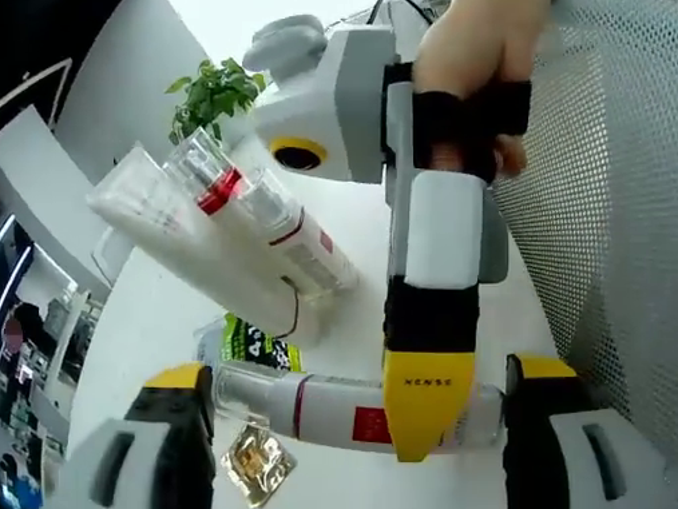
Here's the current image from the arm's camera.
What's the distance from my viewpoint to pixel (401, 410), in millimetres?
Maybe 71 millimetres.

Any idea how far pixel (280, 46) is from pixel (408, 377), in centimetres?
That's roughly 13.0 centimetres.

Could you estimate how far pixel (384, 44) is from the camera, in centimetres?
It's about 8.9 centimetres away.

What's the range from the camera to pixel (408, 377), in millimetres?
The depth is 69 millimetres.

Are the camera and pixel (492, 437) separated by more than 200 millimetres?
No

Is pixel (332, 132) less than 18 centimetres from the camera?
Yes

